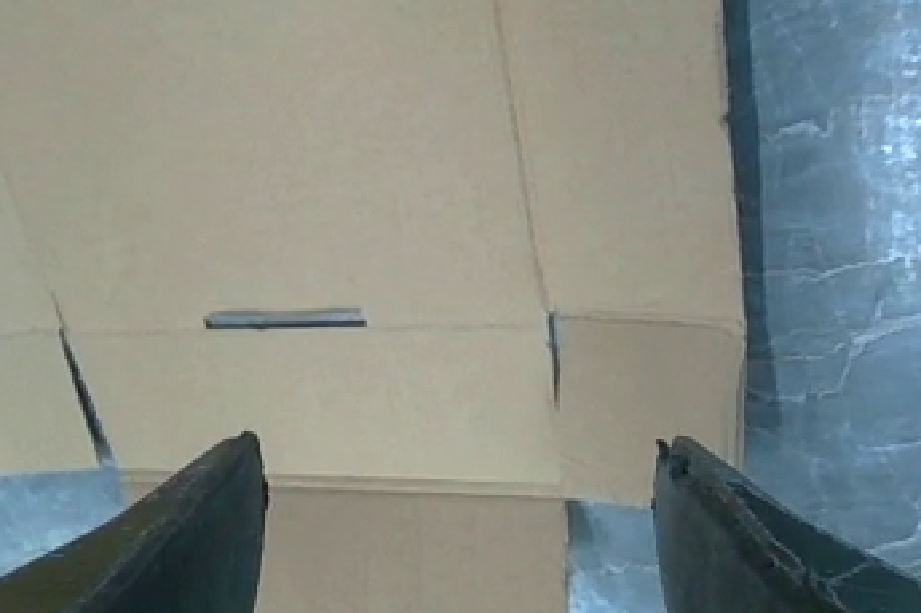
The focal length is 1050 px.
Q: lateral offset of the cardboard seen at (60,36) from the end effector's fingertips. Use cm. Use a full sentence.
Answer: With respect to the gripper tips, the lateral displacement of the cardboard seen at (60,36) is 12.2 centimeters to the left.
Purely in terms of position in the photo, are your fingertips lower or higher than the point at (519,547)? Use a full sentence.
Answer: The fingertips are higher in the photo.
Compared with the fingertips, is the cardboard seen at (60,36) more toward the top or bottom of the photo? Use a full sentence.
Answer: The cardboard seen at (60,36) is nearer the top of the photo than the fingertips.
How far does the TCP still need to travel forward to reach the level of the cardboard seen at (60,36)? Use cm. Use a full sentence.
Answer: Along the gripper's pointing direction, the cardboard seen at (60,36) lies ahead of the fingertips by 19.4 centimeters.
